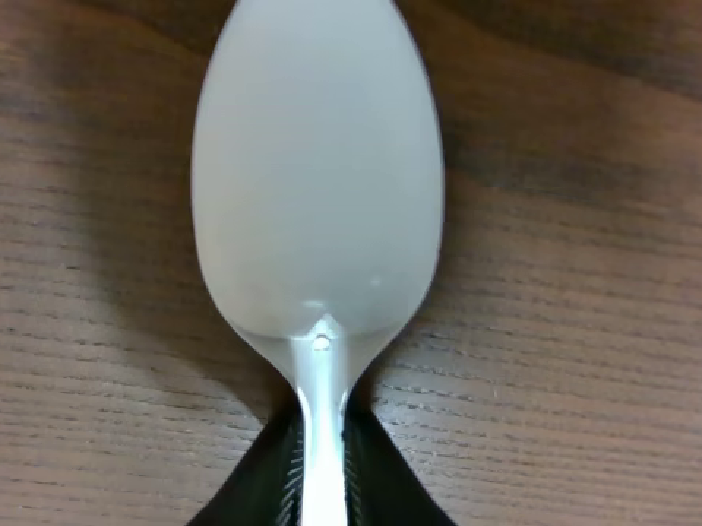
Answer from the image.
depth of the point at <440, 135>
Reply in plain English.
Estimated at 7.1 centimeters.

how far away is the point at <236, 244> from the camera in this shot
Reply in plain English.
7.2 centimeters, roughly.

Compare the depth of the point at <223, 53> and the point at <424, 347>. Which is farther? Reply in plain English.
The point at <424, 347> is the farther one.

How far would I have to move to get from the point at <271, 88> to the point at <440, 135> in a straight line? Reply in plain English.
Roughly 2.5 centimeters.

What's the distance to the point at <312, 319> from the camera position? Reply in plain English.
Maybe 7.7 centimeters.

Length of the straight line joining the point at <424, 347> and the point at <312, 319>? Reply in plain English.
Around 2.3 centimeters, point to point.

Camera distance of the point at <271, 88>? Reply in plain English.
Maybe 6.3 centimeters.

